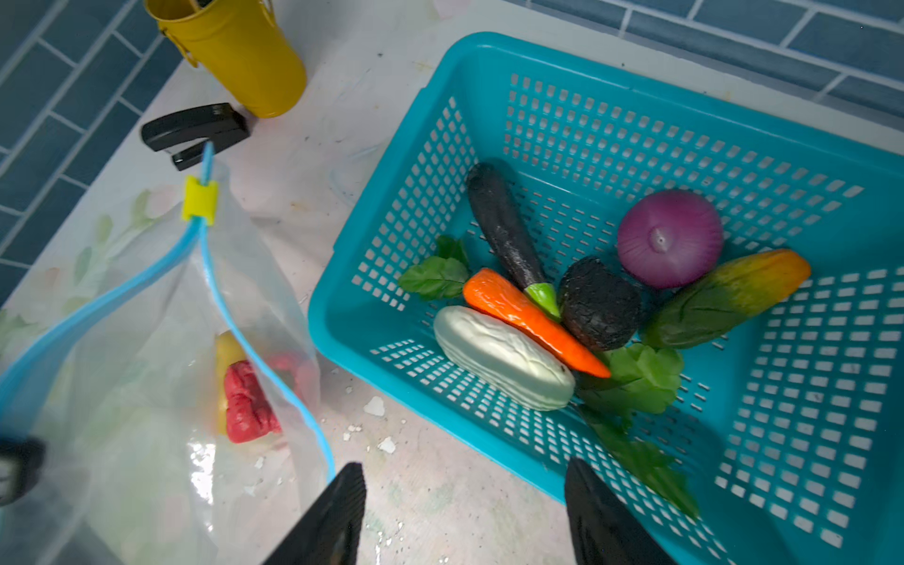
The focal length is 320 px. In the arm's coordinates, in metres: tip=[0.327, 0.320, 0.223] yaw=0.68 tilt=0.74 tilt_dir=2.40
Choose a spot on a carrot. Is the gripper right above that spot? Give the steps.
Carrot: pixel (494, 297)
Going straight down, the gripper lands at: (480, 431)
Gap right in the picture ~ 0.011 m
Gap up in the picture ~ 0.094 m
Picture right, in the arm's axes = (cos(yaw), sin(yaw)) = (cos(0.68), sin(0.68)) = (0.778, 0.629)
Picture up, in the arm's axes = (-sin(yaw), cos(yaw)) = (-0.629, 0.778)
Move = gap right * picture right + gap up * picture up = 0.011 * (0.778, 0.629) + 0.094 * (-0.629, 0.778) = (-0.051, 0.080) m
Goal = tip + move = (0.327, 0.320) + (-0.051, 0.080) = (0.276, 0.400) m
Length of the move = sqrt((-0.051)**2 + 0.080**2) = 0.095 m
Lined up (within 0.02 m)? 0.095 >= 0.02, so no
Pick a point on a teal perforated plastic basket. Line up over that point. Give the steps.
Teal perforated plastic basket: pixel (779, 428)
Going straight down, the gripper lands at: (480, 431)
Gap right in the picture ~ 0.206 m
Gap up in the picture ~ -0.005 m
Picture right, in the arm's axes = (cos(yaw), sin(yaw)) = (cos(0.68), sin(0.68)) = (0.778, 0.629)
Picture up, in the arm's axes = (-sin(yaw), cos(yaw)) = (-0.629, 0.778)
Move = gap right * picture right + gap up * picture up = 0.206 * (0.778, 0.629) + (-0.005) * (-0.629, 0.778) = (0.163, 0.126) m
Goal = tip + move = (0.327, 0.320) + (0.163, 0.126) = (0.490, 0.446) m
Length of the move = sqrt(0.163**2 + 0.126**2) = 0.206 m
Already lined up (within 0.02 m)? 0.206 >= 0.02, so no
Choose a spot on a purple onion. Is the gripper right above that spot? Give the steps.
Purple onion: pixel (670, 230)
Going straight down, the gripper lands at: (480, 431)
Gap right in the picture ~ 0.147 m
Gap up in the picture ~ 0.131 m
Picture right, in the arm's axes = (cos(yaw), sin(yaw)) = (cos(0.68), sin(0.68)) = (0.778, 0.629)
Picture up, in the arm's axes = (-sin(yaw), cos(yaw)) = (-0.629, 0.778)
Move = gap right * picture right + gap up * picture up = 0.147 * (0.778, 0.629) + 0.131 * (-0.629, 0.778) = (0.032, 0.194) m
Goal = tip + move = (0.327, 0.320) + (0.032, 0.194) = (0.359, 0.514) m
Length of the move = sqrt(0.032**2 + 0.194**2) = 0.197 m
Lined up (within 0.02 m)? 0.197 >= 0.02, so no
